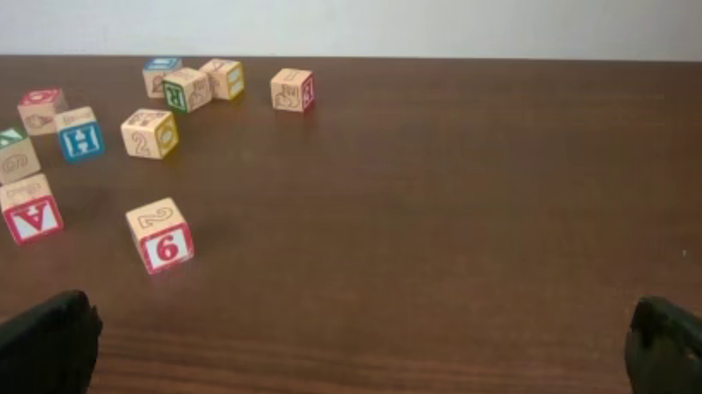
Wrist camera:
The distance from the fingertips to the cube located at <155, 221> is 275 mm.
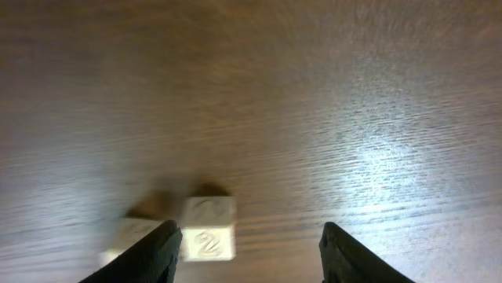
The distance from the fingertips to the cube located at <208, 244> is 85 mm.
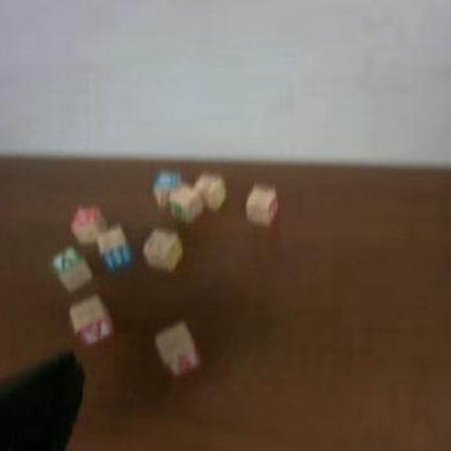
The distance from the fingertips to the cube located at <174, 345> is 304 mm.
